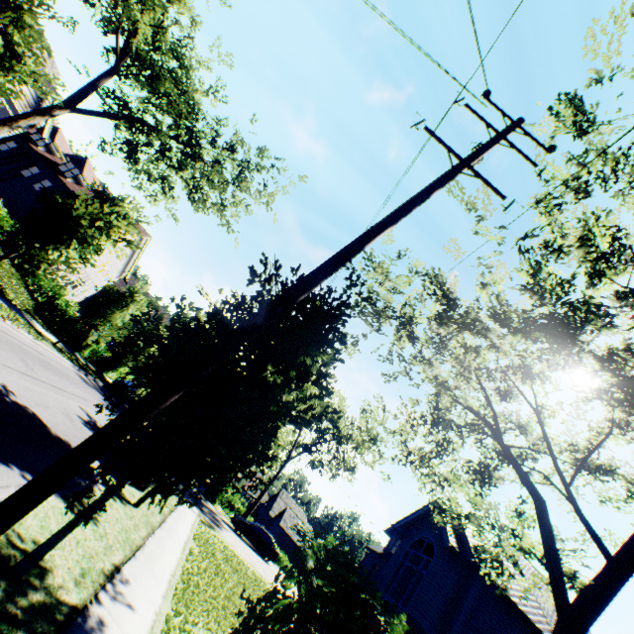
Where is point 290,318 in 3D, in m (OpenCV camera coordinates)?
(-0.52, 0.03, 6.26)

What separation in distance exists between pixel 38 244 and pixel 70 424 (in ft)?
23.0

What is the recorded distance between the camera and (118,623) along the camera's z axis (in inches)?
208

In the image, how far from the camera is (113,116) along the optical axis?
17.3m

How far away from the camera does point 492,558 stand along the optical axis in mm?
8820

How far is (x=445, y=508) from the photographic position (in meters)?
10.5

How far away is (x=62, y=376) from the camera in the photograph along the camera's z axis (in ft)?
51.2

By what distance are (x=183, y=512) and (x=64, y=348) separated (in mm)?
14517

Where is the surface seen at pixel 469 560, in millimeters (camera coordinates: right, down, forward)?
(6918, 11064, 14422)

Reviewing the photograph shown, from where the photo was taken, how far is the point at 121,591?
605 cm

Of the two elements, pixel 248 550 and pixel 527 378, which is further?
pixel 248 550

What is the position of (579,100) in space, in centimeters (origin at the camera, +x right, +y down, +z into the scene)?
(547, -452, 661)

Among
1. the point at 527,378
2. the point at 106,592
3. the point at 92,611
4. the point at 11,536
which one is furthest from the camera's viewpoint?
the point at 527,378

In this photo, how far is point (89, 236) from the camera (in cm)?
1369

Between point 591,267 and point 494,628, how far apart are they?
1563 centimetres

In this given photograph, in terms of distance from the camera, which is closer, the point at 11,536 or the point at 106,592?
the point at 11,536

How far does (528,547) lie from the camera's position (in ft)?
28.9

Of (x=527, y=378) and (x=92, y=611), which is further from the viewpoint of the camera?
(x=527, y=378)

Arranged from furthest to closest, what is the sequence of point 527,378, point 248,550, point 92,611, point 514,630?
point 248,550 → point 514,630 → point 527,378 → point 92,611

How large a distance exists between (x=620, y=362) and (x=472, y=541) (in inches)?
490

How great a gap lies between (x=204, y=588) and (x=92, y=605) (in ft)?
22.2

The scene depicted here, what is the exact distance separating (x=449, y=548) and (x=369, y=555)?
20.8 meters

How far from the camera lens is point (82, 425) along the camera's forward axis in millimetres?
12391
